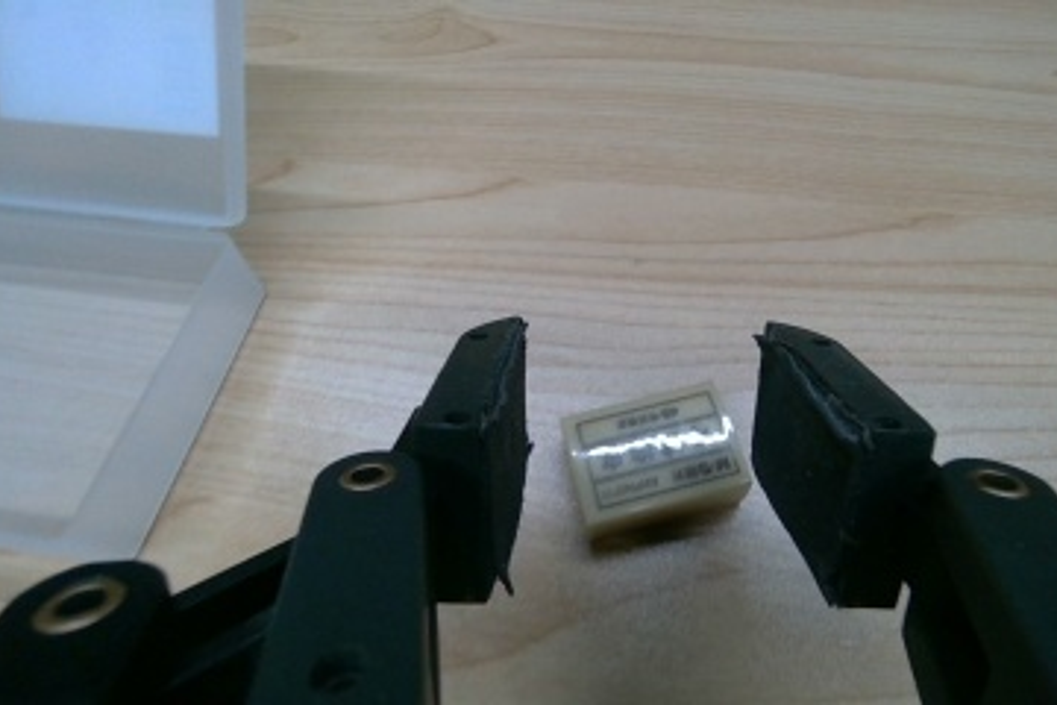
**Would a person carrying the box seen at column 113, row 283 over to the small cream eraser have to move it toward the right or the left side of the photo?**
Right.

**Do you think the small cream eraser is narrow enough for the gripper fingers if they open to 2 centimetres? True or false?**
False.

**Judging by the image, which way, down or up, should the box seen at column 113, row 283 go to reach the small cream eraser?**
Down.

